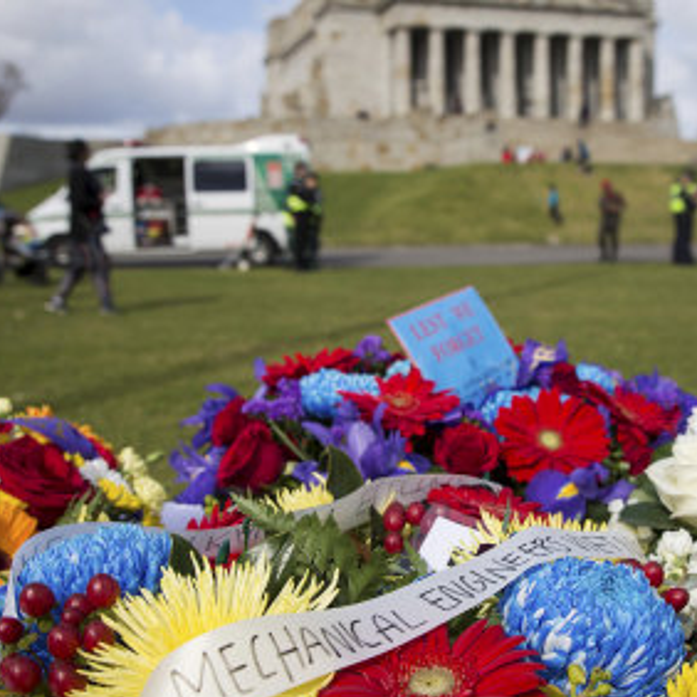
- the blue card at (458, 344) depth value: 87.0 centimetres
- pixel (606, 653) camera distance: 45.4 centimetres
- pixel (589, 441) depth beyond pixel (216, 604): 29.4 centimetres
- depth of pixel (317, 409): 78.3 centimetres
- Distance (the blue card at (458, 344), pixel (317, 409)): 15.0 centimetres
